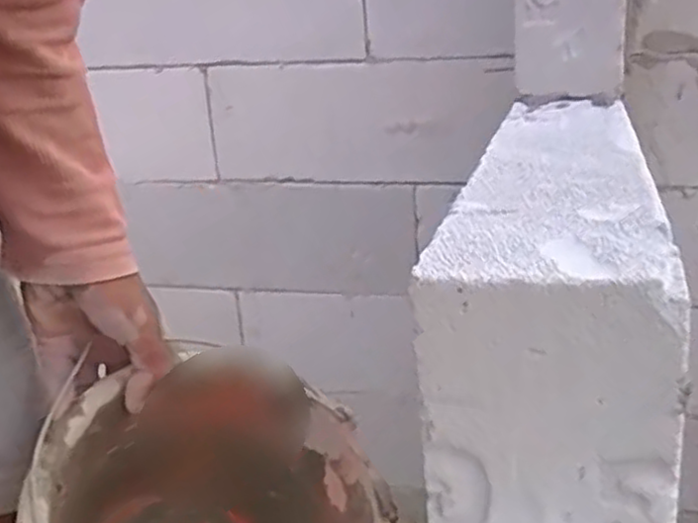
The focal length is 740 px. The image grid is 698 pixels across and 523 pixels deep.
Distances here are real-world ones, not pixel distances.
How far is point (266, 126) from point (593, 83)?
697 millimetres

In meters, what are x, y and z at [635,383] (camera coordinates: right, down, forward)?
(0.100, 0.042, 0.249)

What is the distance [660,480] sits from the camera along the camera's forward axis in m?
0.264

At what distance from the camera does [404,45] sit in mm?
1127

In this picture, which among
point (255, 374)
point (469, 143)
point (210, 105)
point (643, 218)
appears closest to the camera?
point (643, 218)

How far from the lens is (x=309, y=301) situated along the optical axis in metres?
1.321

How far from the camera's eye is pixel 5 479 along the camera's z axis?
1.718 ft

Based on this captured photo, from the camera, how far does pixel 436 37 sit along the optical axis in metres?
1.099

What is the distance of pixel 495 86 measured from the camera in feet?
3.480

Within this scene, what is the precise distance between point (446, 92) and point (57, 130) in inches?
29.62

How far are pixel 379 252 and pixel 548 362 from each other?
3.170 ft

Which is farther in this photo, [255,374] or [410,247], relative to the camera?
[410,247]

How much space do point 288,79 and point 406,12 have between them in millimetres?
224

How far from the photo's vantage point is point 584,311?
24.7 cm

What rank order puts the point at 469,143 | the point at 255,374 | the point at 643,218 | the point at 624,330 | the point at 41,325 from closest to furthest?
1. the point at 624,330
2. the point at 643,218
3. the point at 41,325
4. the point at 255,374
5. the point at 469,143

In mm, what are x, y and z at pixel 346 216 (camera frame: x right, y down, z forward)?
(-3, -77, 1246)

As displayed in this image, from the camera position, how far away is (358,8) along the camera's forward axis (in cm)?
113.4

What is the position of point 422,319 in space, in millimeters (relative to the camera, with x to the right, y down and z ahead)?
(27, 21, 269)

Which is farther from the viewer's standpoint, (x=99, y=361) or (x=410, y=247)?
(x=410, y=247)

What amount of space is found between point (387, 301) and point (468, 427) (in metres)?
0.994

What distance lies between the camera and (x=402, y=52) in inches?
44.58

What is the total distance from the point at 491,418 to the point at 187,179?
3.595 feet
